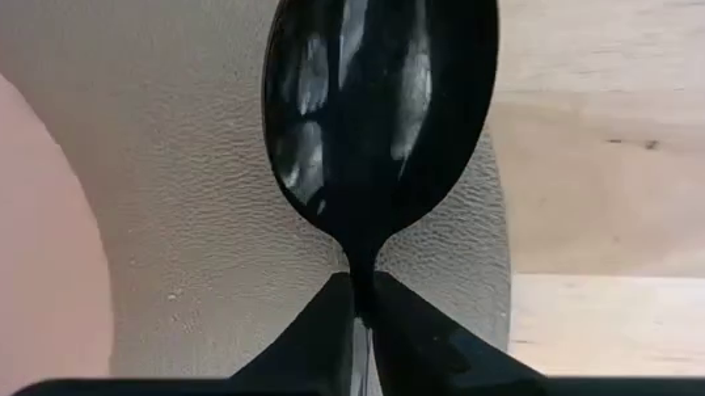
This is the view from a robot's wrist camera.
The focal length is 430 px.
Give me the range from the camera to the surface at (545, 34). Answer in cm.
Approx. 10.5 cm.
What distance separates the surface at (102, 358) from the camera? Answer in cm.
Approx. 13.1 cm.
How far is the surface at (613, 54) from where the picture was taken? Answer in cm.
Approx. 10.6 cm.
How far off is the surface at (38, 227) from the surface at (24, 294)? Answer in cm.
Approx. 2.4 cm.
How far off is the surface at (506, 243) from whoever took this picture? Answer in cm.
Approx. 11.8 cm.
